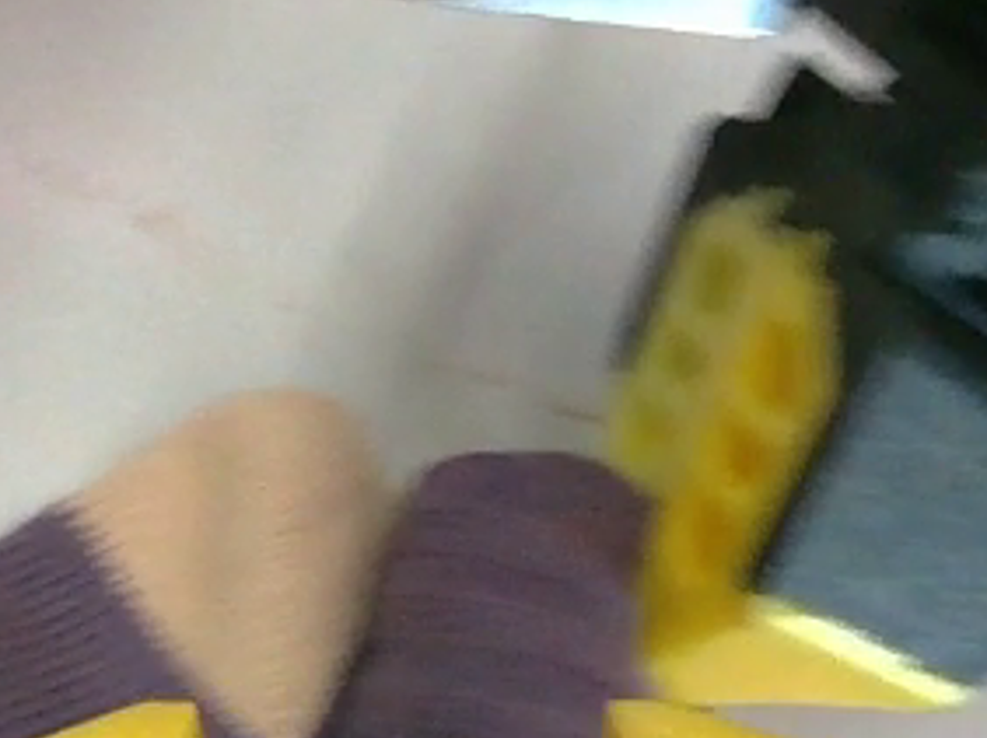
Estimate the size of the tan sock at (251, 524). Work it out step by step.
Physical size ≈ 3.8 cm
Endpoints: (183, 428), (347, 659)
Size in pixels = sqrt((347 - 183)^2 + (659 - 428)^2) = 283 px
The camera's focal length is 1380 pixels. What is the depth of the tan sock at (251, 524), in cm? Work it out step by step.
Distance from the camera = focal length * physical size / size in pixels = 1380 * 3.8 / 283 = 18.5 cm
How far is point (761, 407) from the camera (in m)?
0.154
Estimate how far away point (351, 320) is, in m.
0.207
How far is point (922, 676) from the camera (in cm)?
15.8
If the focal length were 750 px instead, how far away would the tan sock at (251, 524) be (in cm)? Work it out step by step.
Distance from the camera = focal length * physical size / size in pixels = 750 * 3.8 / 283 = 10.1 cm
